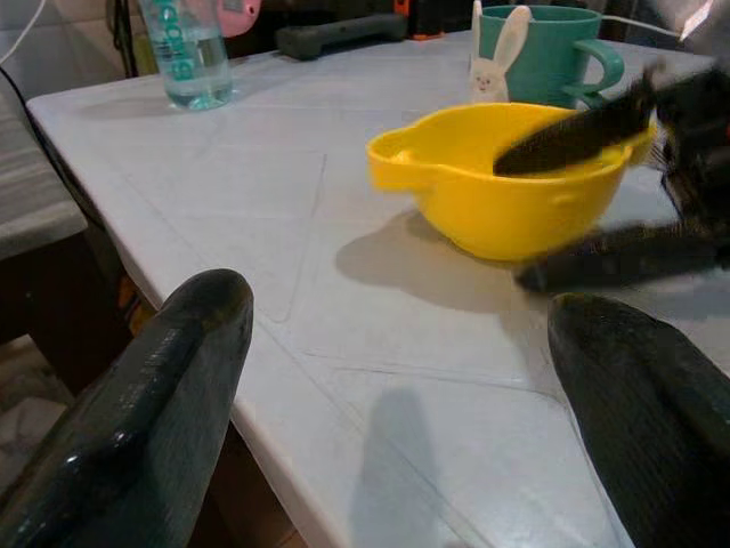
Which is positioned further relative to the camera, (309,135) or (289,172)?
(309,135)

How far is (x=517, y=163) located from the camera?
24.0 centimetres

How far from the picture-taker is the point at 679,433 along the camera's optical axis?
2.38 inches

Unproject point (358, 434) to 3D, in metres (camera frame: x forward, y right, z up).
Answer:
(0.155, -0.003, -0.055)

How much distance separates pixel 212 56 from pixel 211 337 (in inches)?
17.82

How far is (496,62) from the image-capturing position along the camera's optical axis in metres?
0.313

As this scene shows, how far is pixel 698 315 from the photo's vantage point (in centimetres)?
18.5

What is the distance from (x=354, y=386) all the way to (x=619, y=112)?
0.164 metres

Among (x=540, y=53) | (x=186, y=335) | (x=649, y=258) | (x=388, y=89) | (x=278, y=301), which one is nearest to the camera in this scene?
(x=186, y=335)

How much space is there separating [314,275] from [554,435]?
5.08 inches

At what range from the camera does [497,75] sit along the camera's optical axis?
31.7cm

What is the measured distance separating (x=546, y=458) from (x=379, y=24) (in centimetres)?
67.9

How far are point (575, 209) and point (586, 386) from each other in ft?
0.421

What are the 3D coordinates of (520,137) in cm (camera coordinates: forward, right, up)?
(25.9, 8.6, 7.4)

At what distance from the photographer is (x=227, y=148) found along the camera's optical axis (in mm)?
377

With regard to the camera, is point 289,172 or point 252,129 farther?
point 252,129

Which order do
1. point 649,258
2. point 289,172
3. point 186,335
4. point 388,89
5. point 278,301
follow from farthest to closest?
point 388,89 → point 289,172 → point 278,301 → point 649,258 → point 186,335

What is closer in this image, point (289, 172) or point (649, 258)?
point (649, 258)

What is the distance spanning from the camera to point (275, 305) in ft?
0.700

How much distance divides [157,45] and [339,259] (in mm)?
336

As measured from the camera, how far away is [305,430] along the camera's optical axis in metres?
0.158

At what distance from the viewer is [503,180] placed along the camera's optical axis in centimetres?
18.7

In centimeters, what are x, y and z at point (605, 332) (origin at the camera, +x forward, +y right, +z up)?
(8.0, 4.1, -1.1)
